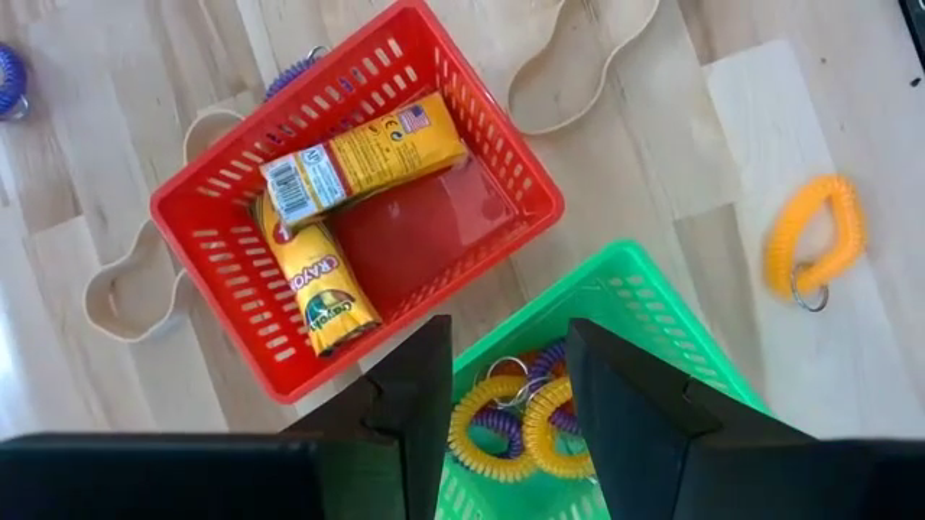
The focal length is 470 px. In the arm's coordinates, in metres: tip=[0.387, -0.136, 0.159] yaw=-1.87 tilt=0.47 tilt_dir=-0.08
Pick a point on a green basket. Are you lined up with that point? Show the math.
Green basket: pixel (614, 291)
Where the gripper would land: (514, 332)
Error right in the picture ≈ 0.050 m
Error up in the picture ≈ 0.018 m
Picture right, in the arm's axes = (cos(yaw), sin(yaw)) = (cos(-1.87), sin(-1.87)) = (-0.295, -0.956)
Picture up, in the arm's axes = (-sin(yaw), cos(yaw)) = (0.956, -0.295)
Move = error right × picture right + error up × picture up = 0.050 × (-0.295, -0.956) + 0.018 × (0.956, -0.295) = (0.002, -0.053) m
New position = tip + move = (0.387, -0.136) + (0.002, -0.053) = (0.389, -0.189) m
Distance to move = √(0.002² + (-0.053)²) = 0.053 m
Lined up (within 0.02 m)? 0.053 ≥ 0.02, so no
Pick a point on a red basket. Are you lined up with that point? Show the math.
Red basket: pixel (425, 236)
Where the gripper would land: (514, 332)
Error right in the picture ≈ -0.047 m
Error up in the picture ≈ 0.049 m
Picture right, in the arm's axes = (cos(yaw), sin(yaw)) = (cos(-1.87), sin(-1.87)) = (-0.295, -0.956)
Picture up, in the arm's axes = (-sin(yaw), cos(yaw)) = (0.956, -0.295)
Move = error right × picture right + error up × picture up = -0.047 × (-0.295, -0.956) + 0.049 × (0.956, -0.295) = (0.061, 0.030) m
New position = tip + move = (0.387, -0.136) + (0.061, 0.030) = (0.448, -0.106) m
Distance to move = √(0.061² + 0.030²) = 0.068 m
Lined up (within 0.02 m)? 0.068 ≥ 0.02, so no
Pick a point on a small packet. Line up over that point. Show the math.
Small packet: pixel (336, 309)
Where the gripper would land: (514, 332)
Error right in the picture ≈ -0.080 m
Error up in the picture ≈ 0.010 m
Picture right, in the arm's axes = (cos(yaw), sin(yaw)) = (cos(-1.87), sin(-1.87)) = (-0.295, -0.956)
Picture up, in the arm's axes = (-sin(yaw), cos(yaw)) = (0.956, -0.295)
Move = error right × picture right + error up × picture up = -0.080 × (-0.295, -0.956) + 0.010 × (0.956, -0.295) = (0.033, 0.074) m
New position = tip + move = (0.387, -0.136) + (0.033, 0.074) = (0.420, -0.062) m
Distance to move = √(0.033² + 0.074²) = 0.081 m
Lined up before the move (within 0.02 m)? 0.081 ≥ 0.02, so no
